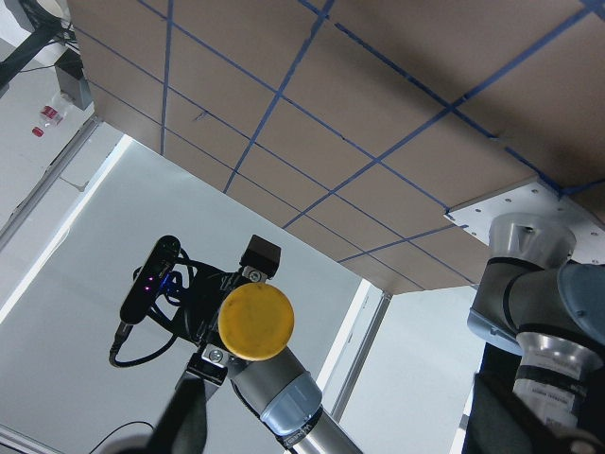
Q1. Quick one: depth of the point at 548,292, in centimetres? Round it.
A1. approximately 65cm

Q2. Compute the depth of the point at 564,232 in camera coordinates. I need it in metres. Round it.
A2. approximately 0.80m

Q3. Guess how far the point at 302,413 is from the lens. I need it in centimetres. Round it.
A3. approximately 52cm

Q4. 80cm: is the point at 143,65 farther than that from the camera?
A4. yes

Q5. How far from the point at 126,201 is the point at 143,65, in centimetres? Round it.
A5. approximately 146cm

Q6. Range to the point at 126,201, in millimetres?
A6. approximately 2323mm

